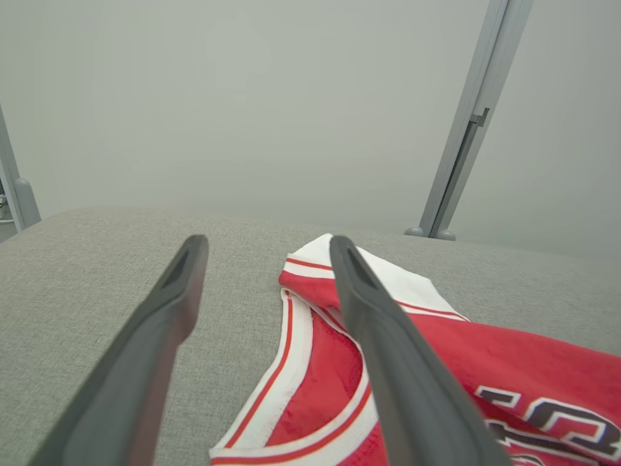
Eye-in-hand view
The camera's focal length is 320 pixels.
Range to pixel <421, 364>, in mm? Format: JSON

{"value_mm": 66}

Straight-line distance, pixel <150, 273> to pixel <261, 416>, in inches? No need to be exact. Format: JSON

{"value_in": 7}

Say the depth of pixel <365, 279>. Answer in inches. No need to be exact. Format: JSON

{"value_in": 3}

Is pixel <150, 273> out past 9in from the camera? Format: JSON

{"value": true}

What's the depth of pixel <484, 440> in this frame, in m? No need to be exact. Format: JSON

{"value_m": 0.05}

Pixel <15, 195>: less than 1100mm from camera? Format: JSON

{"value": true}

